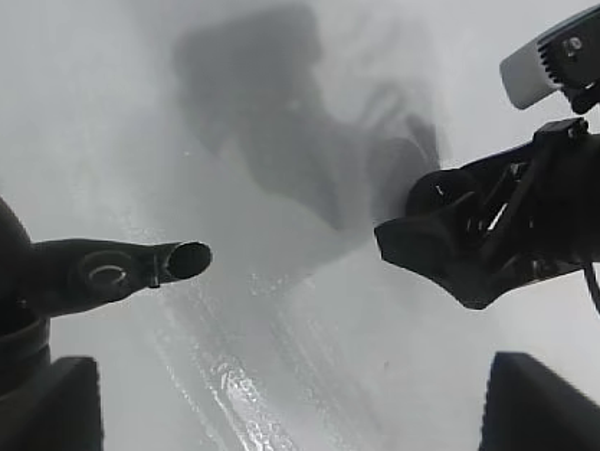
Camera distance of the point at <543, 226> (millimeters)? 325 mm
i need the depth for the point at <452, 117>
Report lengths in millimeters. 467 mm
For this image, determine the depth of the point at <291, 407>. Report lengths in millimeters. 397 mm
In this picture, how far from the camera is the point at <485, 379> (millimeters)? 489 mm
camera to the point at <94, 103> distance pls
Report lengths in millimeters. 330 mm
